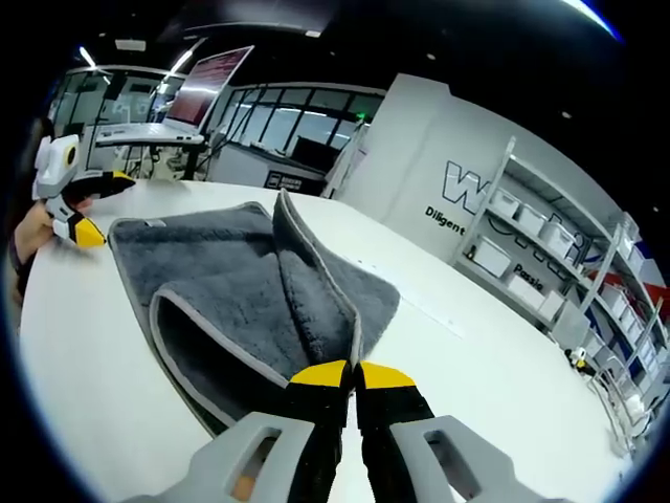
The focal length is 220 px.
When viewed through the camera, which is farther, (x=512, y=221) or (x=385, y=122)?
(x=385, y=122)

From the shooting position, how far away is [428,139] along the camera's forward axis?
2353 millimetres

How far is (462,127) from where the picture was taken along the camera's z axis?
2126 mm

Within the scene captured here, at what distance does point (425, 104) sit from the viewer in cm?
211.6

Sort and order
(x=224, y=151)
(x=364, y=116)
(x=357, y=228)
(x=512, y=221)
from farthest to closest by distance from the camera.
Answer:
1. (x=364, y=116)
2. (x=224, y=151)
3. (x=512, y=221)
4. (x=357, y=228)

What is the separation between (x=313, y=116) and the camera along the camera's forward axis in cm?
365.9

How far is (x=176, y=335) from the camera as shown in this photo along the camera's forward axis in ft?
0.432

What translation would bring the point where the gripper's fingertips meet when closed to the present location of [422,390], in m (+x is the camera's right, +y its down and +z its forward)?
(0.071, 0.089, 0.082)

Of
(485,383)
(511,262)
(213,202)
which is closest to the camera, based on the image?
(485,383)

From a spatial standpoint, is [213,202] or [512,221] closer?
[213,202]

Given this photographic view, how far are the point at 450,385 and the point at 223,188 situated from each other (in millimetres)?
687

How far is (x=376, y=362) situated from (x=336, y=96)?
14.902 ft

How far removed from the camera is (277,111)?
4.008 meters

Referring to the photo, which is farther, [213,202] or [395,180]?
[395,180]

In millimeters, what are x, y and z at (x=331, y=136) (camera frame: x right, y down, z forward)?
(-321, -2284, 3556)

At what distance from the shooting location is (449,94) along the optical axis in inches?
81.93

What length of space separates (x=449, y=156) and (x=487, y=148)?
521 millimetres

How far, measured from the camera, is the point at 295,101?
378.3 centimetres

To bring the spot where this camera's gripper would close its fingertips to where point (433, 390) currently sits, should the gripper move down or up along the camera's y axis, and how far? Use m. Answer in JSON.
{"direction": "down", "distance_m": 0.095}

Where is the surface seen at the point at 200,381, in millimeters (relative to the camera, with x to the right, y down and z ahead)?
(-107, 86, 116)

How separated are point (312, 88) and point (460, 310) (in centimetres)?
498.2

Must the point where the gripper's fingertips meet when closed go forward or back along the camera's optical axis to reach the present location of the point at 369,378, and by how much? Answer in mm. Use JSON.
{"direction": "back", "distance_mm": 43}

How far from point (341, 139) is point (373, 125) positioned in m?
1.163

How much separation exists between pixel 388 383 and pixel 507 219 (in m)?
2.178

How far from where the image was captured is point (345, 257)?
46.3 cm

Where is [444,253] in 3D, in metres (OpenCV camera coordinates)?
(1.155, -0.112, 2.509)

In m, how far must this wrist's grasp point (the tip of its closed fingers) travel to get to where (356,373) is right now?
0.026
